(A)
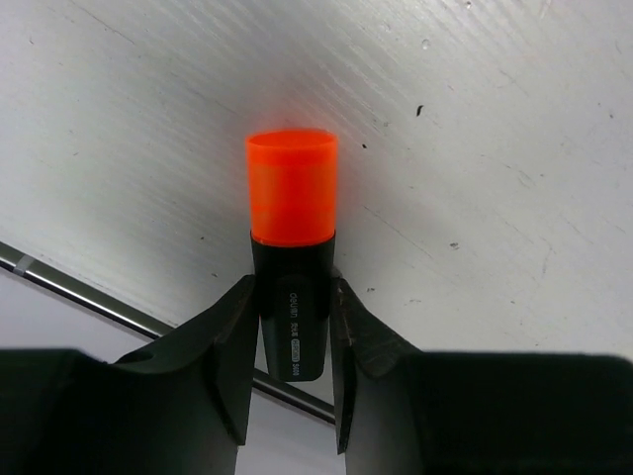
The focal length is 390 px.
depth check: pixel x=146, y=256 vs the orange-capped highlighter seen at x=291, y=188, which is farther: Pixel x=146, y=256
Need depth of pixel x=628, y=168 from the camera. ~11.9 cm
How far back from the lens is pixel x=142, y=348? ~7.9 cm
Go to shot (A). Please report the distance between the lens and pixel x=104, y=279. ~15.1 cm
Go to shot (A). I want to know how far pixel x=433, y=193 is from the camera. ~12.6 cm
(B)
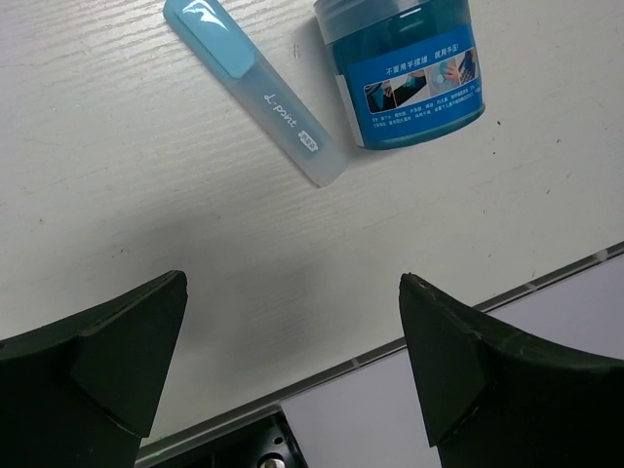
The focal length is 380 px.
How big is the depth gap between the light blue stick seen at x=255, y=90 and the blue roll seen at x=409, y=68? ~3.3 cm
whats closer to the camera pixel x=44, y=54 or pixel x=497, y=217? Pixel x=44, y=54
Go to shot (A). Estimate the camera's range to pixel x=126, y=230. ~13.8 cm
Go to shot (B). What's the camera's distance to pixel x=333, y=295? ~25.5 cm
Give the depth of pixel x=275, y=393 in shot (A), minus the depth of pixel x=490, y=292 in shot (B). -10.2 cm
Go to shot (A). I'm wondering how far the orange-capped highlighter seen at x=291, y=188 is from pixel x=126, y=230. ~6.8 cm
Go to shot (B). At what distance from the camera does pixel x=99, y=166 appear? ~19.6 cm
